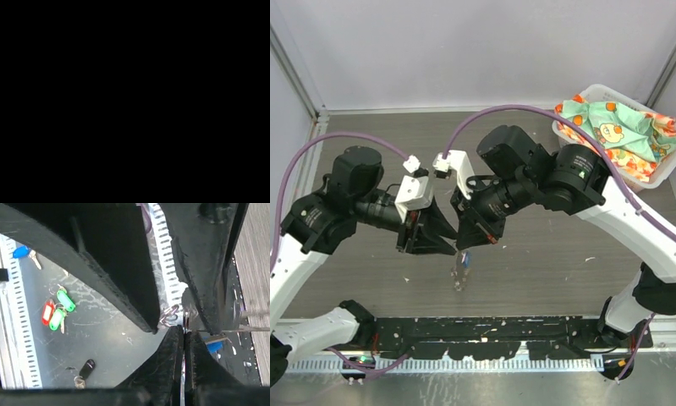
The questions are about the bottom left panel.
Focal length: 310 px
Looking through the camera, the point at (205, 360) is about 3.7 inches away.
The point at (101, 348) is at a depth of 24.0 inches.
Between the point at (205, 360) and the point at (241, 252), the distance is 15.7 inches.
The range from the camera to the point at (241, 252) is 17.8 inches.
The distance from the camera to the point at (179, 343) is 4.5 inches.
